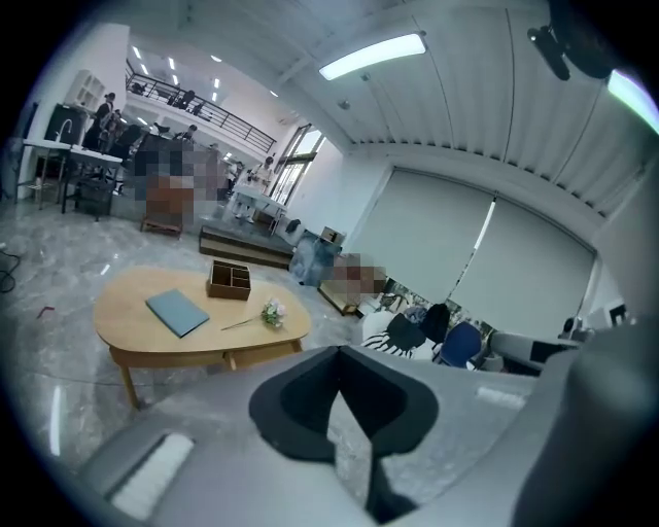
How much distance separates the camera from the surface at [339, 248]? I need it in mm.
2480
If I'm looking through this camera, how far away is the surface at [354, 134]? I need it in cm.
243.0
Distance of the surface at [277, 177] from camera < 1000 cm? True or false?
True.
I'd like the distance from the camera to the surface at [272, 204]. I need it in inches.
120.2
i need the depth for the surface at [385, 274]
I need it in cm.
228.3
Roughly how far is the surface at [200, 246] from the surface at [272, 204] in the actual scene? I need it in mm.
1813
